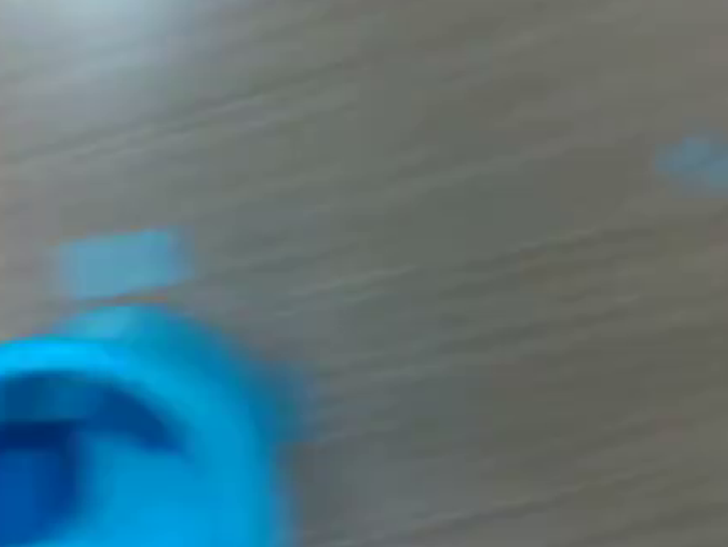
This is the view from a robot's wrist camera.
Pixel x=725, y=285: less than 40 centimetres from camera?
yes
Give the depth of pixel x=649, y=110 relative to the camera. Measure in centimetres.
27.8
How far are pixel x=725, y=285 and pixel x=481, y=420 from each other, in centimetres?
7.5
